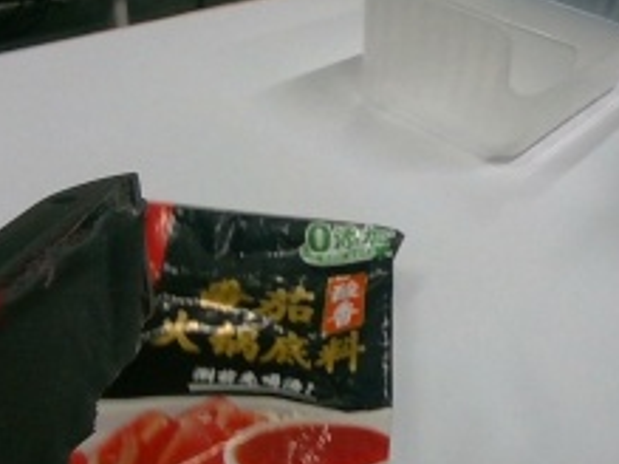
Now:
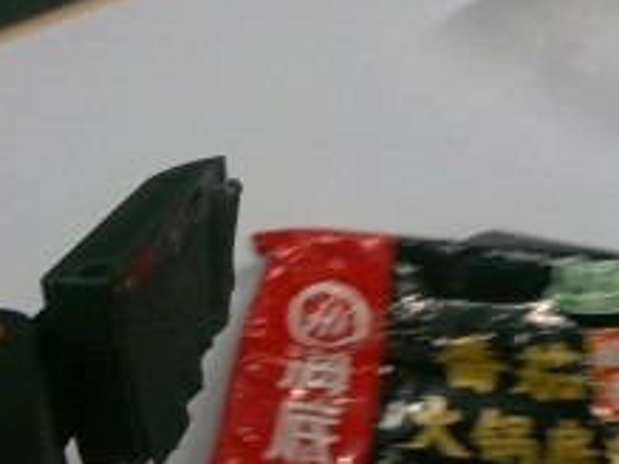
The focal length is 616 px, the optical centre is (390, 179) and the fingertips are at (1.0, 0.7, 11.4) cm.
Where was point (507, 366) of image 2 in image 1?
[252, 297]
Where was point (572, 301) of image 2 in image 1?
[316, 255]
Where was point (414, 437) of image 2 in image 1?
[161, 337]
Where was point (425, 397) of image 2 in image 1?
[175, 313]
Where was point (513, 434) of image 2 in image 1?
[242, 338]
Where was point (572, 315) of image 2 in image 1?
[314, 266]
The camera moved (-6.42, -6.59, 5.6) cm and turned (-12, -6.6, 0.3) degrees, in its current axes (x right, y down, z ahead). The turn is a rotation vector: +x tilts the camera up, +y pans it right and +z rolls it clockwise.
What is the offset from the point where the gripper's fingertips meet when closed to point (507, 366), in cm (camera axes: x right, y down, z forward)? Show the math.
Match in image 1: (252, 297)
Lens distortion: small
Without the rotation = (252, 297) rotated by (12, 6.6, -0.3) degrees = (327, 166)
Disparity in y = 166 - 366 = -200 px
Pixels from centre = 166 - 179 = -13 px
Depth = (focal length * move down - pixels from centre * move ahead) / disparity = (616 * (-6.59) - (-13) * 5.6) / (-200) = (-4059.44 - (-72.8)) / (-200) = -3986.64 / (-200) = 19.9 cm
Right of the camera = (x - centre x) * depth / focal length = (507 - 390) * 19.9 / 616 = 3.8 cm
Down from the camera = (y - centre y) * depth / focal length = (366 - 179) * 19.9 / 616 = 6.0 cm
Offset = (right, down, depth) - fingertips = (3.8, 6.0, 19.9) - (1.0, 0.7, 11.4) = (2.8, 5.3, 8.5) cm
Is that point where the fingertips would close? no
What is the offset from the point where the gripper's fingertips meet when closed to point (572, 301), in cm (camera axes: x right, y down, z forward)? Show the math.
Match in image 1: (316, 255)
Lens distortion: small
Without the rotation = (316, 255) rotated by (12, 6.6, -0.3) degrees = (388, 125)
Disparity in x = 388 - 572 = -184 px
Pixels from centre = 388 - 390 = -2 px
Depth = (focal length * move right - pixels from centre * move ahead) / disparity = (616 * (-6.42) - (-2) * 5.6) / (-184) = (-3954.72 - (-11.2)) / (-184) = -3943.52 / (-184) = 21.4 cm
Right of the camera = (x - centre x) * depth / focal length = (572 - 390) * 21.4 / 616 = 6.3 cm
Down from the camera = (y - centre y) * depth / focal length = (301 - 179) * 21.4 / 616 = 4.2 cm
Offset = (right, down, depth) - fingertips = (6.3, 4.2, 21.4) - (1.0, 0.7, 11.4) = (5.3, 3.5, 10.0) cm
Is that point where the fingertips would close? no
